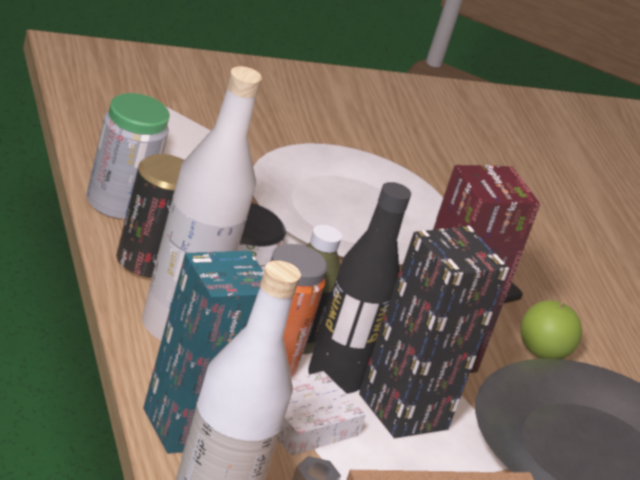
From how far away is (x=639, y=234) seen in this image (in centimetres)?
256.3

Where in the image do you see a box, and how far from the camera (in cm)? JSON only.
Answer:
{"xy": [198, 335], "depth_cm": 190.0}

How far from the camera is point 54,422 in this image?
130.99 inches

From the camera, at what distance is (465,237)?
2039mm

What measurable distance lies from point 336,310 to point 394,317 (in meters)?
0.06

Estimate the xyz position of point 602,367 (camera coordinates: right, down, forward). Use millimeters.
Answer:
(306, 138, 2252)

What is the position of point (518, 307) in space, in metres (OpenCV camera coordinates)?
(0.224, 0.076, 2.350)

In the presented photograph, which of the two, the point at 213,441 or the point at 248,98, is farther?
the point at 248,98

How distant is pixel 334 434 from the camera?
6.698 feet

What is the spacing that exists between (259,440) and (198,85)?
2.932 feet

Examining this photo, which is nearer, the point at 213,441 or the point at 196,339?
the point at 213,441

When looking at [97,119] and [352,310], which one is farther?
[97,119]

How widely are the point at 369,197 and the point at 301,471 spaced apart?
22.24 inches

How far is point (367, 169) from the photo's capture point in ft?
8.20

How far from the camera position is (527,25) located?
142.09 inches

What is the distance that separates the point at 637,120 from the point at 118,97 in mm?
866

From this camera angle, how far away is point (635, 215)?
2601 mm

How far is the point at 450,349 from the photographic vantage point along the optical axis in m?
2.04
